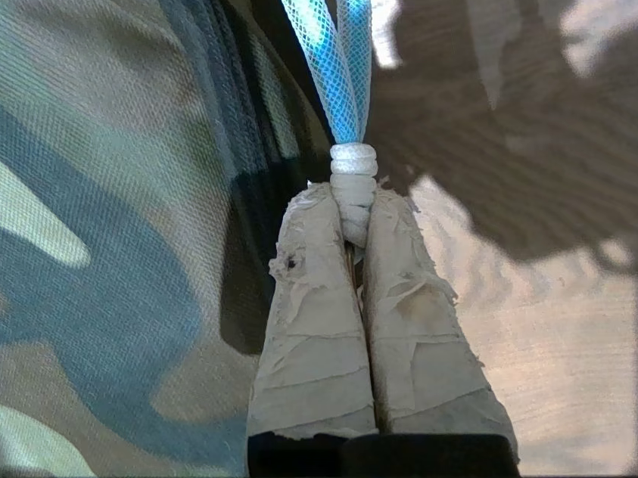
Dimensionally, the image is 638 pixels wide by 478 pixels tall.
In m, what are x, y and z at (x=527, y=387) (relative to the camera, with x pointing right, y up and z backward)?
(0.158, -0.113, -0.374)

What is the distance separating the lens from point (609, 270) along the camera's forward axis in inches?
12.64

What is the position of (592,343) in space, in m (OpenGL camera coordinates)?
(0.195, -0.075, -0.350)

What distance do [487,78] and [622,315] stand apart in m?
0.193

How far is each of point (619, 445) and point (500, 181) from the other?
0.257 metres

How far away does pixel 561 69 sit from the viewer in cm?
26.5

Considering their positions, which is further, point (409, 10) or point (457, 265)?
point (457, 265)

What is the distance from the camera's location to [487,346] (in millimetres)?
359

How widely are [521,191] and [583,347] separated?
0.135 metres

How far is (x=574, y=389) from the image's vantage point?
37.1cm

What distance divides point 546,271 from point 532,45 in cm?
14.5

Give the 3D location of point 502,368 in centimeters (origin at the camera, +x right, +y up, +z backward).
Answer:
(13.7, -9.7, -36.8)

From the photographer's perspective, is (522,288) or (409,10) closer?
(409,10)

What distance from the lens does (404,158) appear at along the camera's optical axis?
0.298 metres

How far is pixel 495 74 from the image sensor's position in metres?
0.269

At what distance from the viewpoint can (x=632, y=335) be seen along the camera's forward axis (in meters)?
0.343

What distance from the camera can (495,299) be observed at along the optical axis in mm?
339

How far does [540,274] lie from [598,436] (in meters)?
0.166

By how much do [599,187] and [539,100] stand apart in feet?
0.221

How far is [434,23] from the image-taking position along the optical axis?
0.260 m
